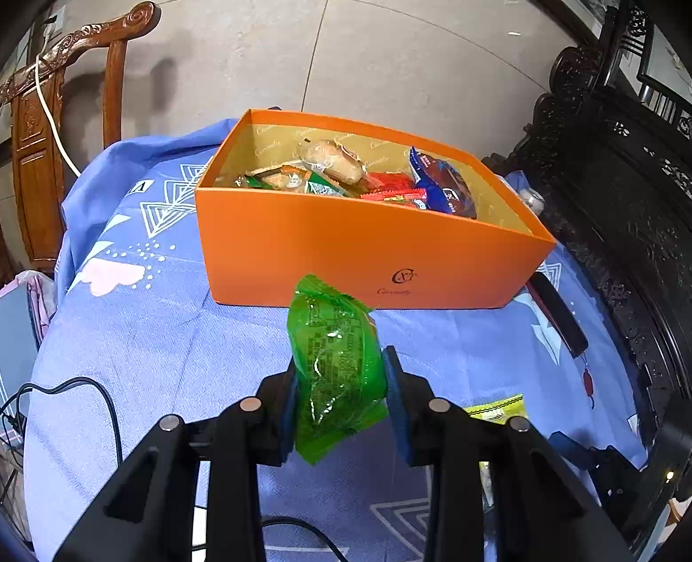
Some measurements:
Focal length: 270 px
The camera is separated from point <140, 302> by 20.3cm.
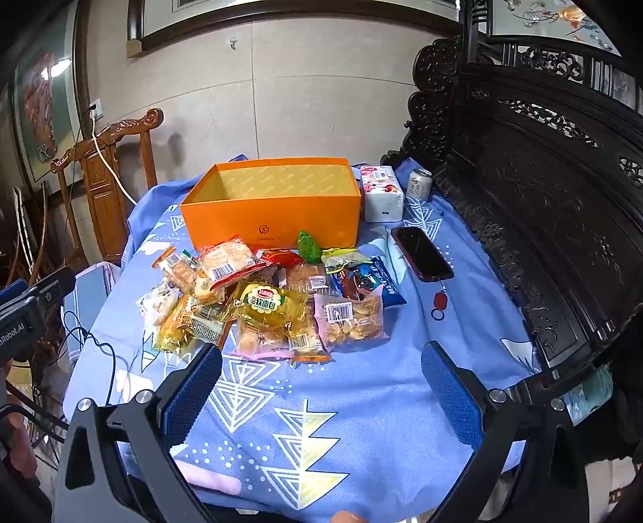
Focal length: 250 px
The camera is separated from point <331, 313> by 30.7cm.
